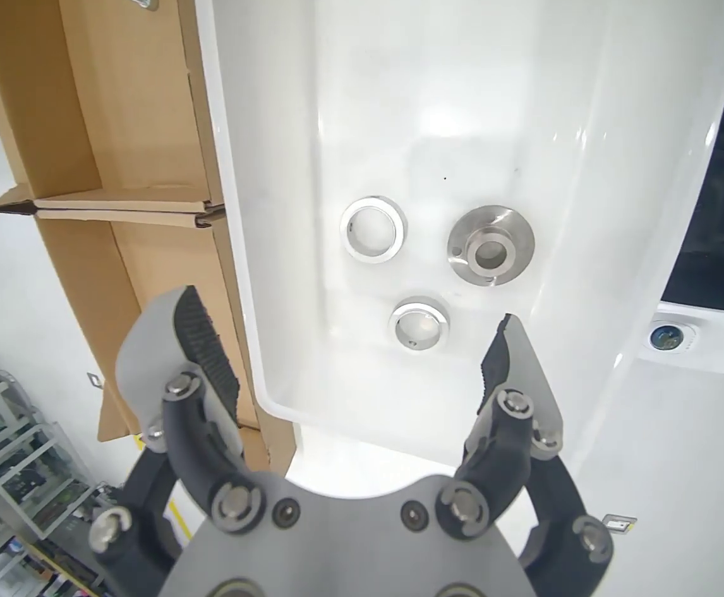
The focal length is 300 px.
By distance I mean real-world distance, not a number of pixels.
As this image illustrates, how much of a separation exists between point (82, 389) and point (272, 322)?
2782 millimetres

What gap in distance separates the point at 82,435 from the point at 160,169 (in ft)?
11.186

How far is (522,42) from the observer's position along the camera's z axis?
0.166m

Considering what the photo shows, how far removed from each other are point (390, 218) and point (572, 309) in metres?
0.147

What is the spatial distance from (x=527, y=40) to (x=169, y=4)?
25.1 centimetres

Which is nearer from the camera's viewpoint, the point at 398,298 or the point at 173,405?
the point at 173,405

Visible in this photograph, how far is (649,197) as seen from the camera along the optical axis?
0.179 meters

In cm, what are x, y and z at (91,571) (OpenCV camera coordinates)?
(-254.1, 257.5, 240.3)

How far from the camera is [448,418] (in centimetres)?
29.5

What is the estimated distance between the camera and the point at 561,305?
22.1 cm

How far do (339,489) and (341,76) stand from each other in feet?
1.483

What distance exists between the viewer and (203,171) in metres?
0.257

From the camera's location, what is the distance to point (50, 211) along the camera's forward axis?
24.5cm

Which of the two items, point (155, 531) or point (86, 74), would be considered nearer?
point (155, 531)

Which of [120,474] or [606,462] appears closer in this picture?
[606,462]

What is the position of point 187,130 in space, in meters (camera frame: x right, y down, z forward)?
(-0.147, -0.142, 0.244)

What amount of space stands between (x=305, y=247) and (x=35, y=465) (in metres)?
4.568

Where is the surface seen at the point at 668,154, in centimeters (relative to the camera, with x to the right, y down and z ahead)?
(17.8, -8.3, 16.7)

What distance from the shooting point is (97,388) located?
6.435ft

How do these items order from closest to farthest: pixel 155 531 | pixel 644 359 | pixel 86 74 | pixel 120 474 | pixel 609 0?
pixel 155 531 → pixel 609 0 → pixel 644 359 → pixel 86 74 → pixel 120 474

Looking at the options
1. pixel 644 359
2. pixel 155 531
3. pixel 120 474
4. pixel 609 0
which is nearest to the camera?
pixel 155 531

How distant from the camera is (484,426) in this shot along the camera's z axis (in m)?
0.083

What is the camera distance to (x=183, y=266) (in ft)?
1.015
